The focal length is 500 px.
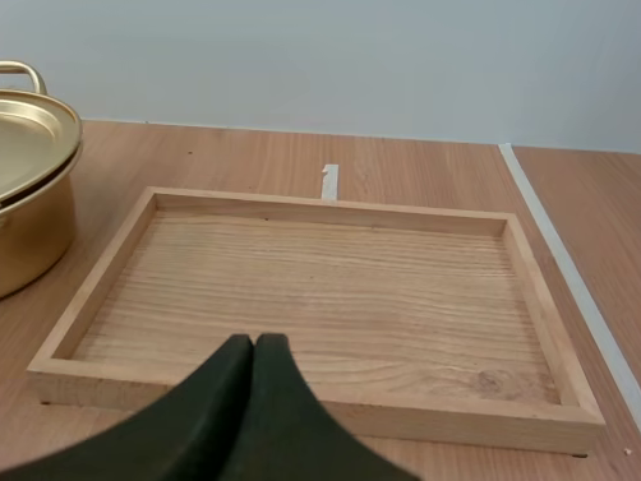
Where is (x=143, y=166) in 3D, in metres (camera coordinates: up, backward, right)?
(0.063, -0.418, -0.150)

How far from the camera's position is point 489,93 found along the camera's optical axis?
44.4cm

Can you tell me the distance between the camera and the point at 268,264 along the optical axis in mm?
315

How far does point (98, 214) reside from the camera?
0.36m

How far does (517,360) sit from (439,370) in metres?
0.04

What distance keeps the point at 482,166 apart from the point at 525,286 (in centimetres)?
16.6

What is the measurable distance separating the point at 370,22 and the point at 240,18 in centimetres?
11.1

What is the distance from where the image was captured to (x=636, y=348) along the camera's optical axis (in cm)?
28.3

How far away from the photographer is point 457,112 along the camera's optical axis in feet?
1.50

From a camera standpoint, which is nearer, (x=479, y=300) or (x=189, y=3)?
(x=479, y=300)

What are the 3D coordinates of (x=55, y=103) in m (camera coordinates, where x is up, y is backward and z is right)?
(0.093, -0.328, -0.179)

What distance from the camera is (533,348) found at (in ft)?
0.89

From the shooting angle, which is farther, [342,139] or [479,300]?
[342,139]

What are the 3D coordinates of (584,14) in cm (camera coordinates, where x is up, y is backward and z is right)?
(18.6, -39.9, 21.6)

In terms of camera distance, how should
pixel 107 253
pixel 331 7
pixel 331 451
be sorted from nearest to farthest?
1. pixel 331 451
2. pixel 107 253
3. pixel 331 7

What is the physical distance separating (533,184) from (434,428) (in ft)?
0.86

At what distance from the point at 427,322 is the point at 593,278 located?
12.8 centimetres

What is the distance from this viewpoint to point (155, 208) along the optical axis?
34.8 centimetres

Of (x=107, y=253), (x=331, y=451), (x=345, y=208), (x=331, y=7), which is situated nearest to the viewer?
(x=331, y=451)

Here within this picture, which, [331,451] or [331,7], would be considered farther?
[331,7]

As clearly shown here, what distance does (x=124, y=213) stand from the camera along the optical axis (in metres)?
0.37

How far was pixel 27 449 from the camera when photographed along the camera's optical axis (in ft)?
0.73

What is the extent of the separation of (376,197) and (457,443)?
206 mm
